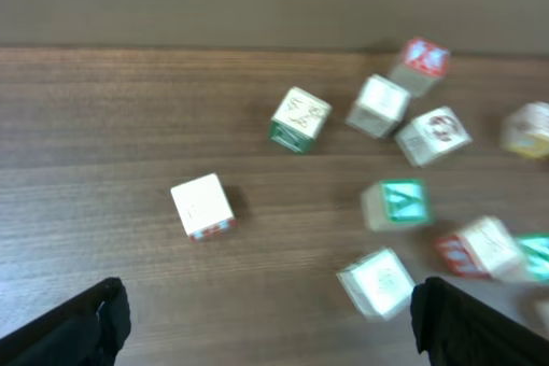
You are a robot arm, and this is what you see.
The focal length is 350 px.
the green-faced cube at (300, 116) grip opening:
1.3 inches
